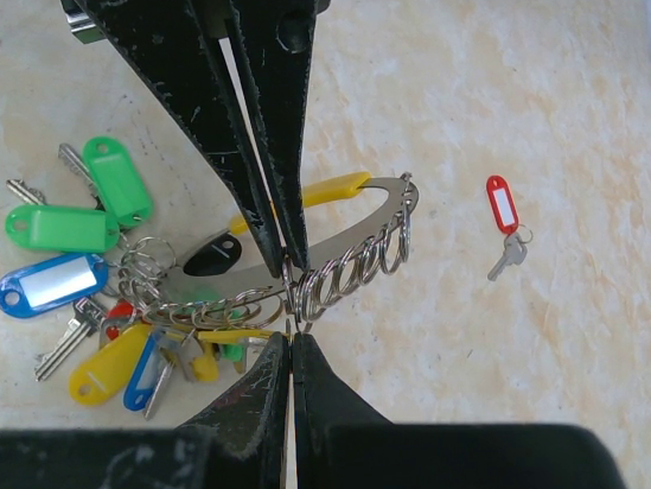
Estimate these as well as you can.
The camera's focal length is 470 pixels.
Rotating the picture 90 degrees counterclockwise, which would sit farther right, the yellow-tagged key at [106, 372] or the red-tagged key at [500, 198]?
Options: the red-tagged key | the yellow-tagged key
the yellow-tagged key
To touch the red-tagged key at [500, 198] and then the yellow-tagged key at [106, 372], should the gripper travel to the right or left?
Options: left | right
left
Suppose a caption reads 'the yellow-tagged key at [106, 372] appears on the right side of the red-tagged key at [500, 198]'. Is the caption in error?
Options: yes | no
yes
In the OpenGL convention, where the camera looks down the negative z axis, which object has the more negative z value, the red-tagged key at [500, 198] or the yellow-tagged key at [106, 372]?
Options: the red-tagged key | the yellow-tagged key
the red-tagged key
